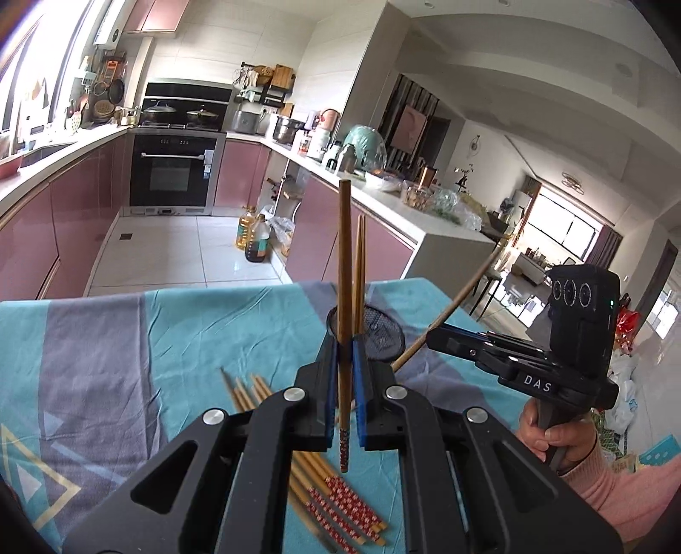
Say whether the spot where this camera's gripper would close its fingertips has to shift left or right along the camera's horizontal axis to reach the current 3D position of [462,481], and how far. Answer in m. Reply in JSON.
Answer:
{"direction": "right", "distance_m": 0.035}

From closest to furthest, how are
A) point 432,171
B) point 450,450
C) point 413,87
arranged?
point 450,450
point 432,171
point 413,87

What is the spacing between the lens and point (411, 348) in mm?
199

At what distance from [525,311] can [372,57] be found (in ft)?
13.506

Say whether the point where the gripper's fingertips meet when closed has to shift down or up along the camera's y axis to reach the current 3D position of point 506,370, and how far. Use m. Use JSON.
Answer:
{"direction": "down", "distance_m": 0.027}

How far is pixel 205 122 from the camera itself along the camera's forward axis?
5.782ft

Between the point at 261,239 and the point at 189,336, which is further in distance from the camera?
the point at 261,239

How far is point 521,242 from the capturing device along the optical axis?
5408mm

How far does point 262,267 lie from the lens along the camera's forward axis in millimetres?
1788

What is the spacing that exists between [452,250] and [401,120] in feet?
10.149

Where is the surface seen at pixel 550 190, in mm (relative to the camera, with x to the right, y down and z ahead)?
(5384, -2225, 4951)

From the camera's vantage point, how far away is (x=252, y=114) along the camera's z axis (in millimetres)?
1936

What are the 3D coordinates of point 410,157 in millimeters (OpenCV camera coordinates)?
(1029, -1797, 3589)

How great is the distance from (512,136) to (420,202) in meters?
4.034

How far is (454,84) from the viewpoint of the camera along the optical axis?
2.623 metres

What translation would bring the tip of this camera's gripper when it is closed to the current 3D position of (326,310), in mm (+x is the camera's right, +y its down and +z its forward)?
(-26, 20, 288)

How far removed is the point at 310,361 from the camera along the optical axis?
33.0 cm

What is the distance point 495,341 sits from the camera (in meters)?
0.206

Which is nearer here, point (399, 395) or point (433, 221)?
point (399, 395)

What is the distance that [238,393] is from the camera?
25.1 centimetres

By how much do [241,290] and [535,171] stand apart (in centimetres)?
743.4

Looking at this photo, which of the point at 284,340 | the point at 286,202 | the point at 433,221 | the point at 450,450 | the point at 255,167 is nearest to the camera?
the point at 450,450

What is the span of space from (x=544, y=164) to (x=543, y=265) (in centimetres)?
237.7

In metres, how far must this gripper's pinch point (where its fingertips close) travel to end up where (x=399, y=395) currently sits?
0.056

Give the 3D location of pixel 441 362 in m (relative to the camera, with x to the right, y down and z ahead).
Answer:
(0.166, 0.145, 0.403)

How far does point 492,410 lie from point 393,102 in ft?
12.071

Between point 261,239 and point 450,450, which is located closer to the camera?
point 450,450
